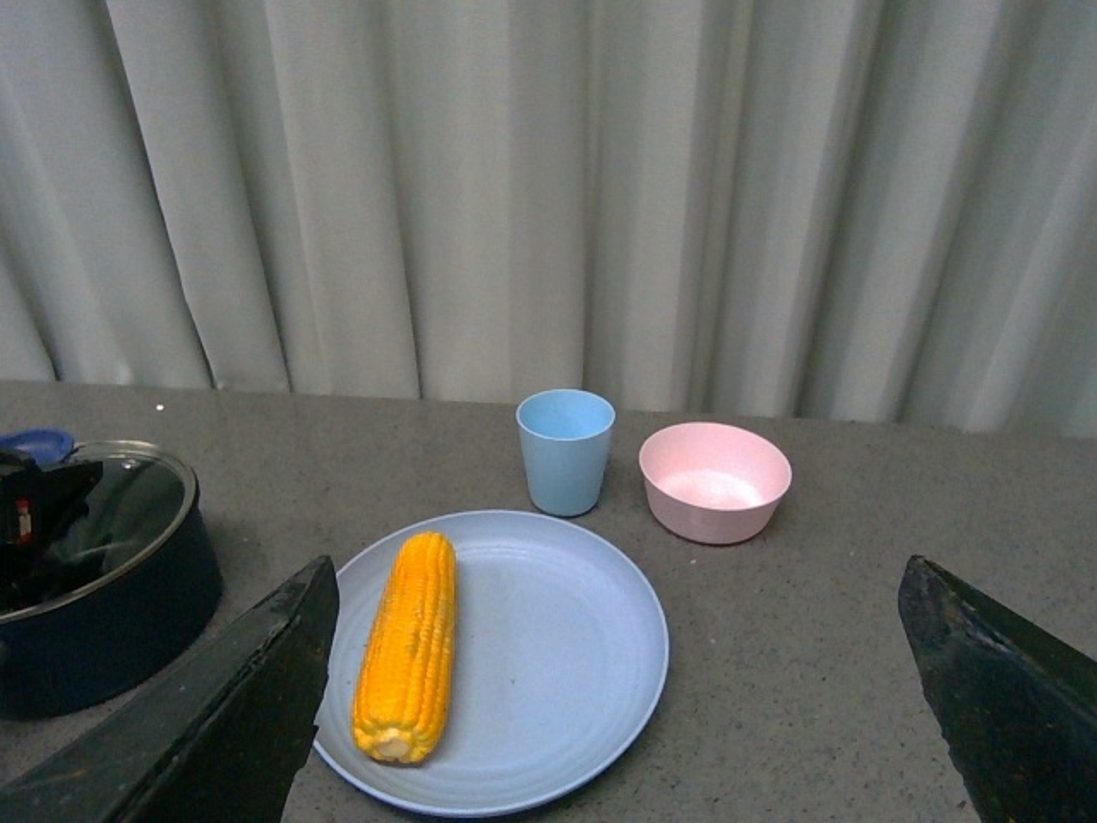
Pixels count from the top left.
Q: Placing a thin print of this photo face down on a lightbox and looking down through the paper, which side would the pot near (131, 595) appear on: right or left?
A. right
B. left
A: A
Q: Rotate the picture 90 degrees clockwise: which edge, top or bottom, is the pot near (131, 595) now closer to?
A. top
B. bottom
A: A
